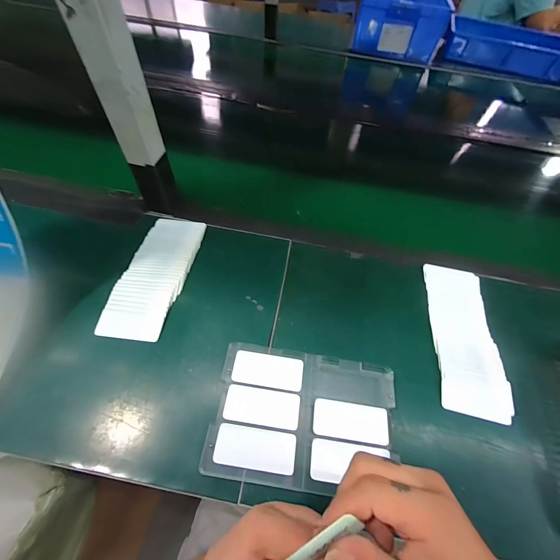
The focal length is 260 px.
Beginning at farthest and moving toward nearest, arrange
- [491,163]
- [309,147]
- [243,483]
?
1. [491,163]
2. [309,147]
3. [243,483]

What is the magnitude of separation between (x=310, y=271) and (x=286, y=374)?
166 mm

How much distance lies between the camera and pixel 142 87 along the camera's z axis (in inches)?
12.30

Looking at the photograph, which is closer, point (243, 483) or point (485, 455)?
point (243, 483)

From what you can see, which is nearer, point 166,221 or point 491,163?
point 166,221

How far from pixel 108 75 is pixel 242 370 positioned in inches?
14.04

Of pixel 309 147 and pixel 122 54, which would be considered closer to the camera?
pixel 122 54

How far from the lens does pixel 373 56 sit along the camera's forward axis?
99.9cm

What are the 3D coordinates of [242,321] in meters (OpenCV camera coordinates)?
(-0.051, 0.057, 0.356)

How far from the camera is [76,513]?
1.259 ft

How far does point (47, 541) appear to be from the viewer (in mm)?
349

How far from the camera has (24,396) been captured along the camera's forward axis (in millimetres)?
287

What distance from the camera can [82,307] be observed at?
348 mm

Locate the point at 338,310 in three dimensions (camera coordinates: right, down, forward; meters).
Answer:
(0.086, 0.045, 0.383)

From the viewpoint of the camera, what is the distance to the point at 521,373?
1.137ft

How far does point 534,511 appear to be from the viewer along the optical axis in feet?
0.91

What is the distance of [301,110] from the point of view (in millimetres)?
1299

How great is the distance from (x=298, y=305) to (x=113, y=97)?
0.34 meters

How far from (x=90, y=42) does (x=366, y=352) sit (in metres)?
0.46

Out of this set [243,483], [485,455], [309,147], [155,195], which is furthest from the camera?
[309,147]

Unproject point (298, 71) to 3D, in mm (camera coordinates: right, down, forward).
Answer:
(81, -942, 1175)

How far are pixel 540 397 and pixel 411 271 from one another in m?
0.22

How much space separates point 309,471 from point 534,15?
2106 millimetres
